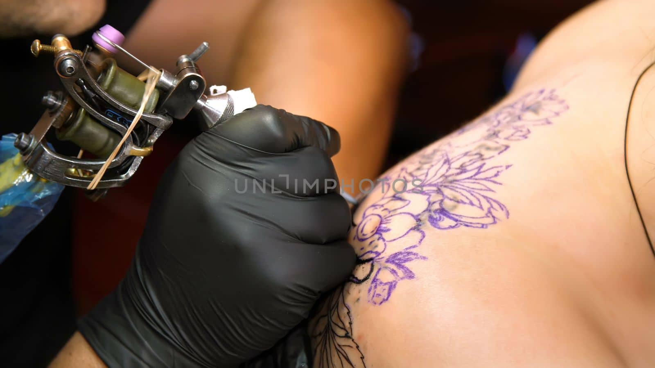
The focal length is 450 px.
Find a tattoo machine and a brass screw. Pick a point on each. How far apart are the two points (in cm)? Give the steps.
Tattoo machine: at (116, 111), depth ≈ 20.3 cm
Brass screw: at (46, 48), depth ≈ 18.5 cm
Difference across the image ≈ 3.0 cm
Depth difference = 20.3 - 18.5 = 1.8 cm
Distance = √(difference across the image² + depth difference²) = √(3.0² + 1.8²) = 3.5 cm
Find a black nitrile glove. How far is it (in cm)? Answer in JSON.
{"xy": [231, 247], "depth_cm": 21.9}
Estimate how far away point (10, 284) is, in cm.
31.3
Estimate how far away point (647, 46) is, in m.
0.261
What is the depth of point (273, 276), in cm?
21.6
